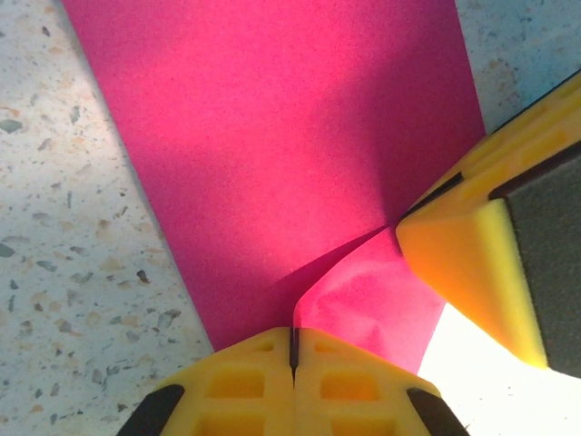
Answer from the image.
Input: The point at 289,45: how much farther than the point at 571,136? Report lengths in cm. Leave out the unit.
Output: 3.1
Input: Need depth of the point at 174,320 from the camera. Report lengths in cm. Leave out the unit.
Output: 8.7
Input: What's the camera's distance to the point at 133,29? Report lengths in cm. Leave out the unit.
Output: 7.8
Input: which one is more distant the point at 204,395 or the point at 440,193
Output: point at 440,193
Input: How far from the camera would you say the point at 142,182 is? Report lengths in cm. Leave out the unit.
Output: 8.1
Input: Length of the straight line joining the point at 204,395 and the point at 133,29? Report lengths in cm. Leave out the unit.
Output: 7.7
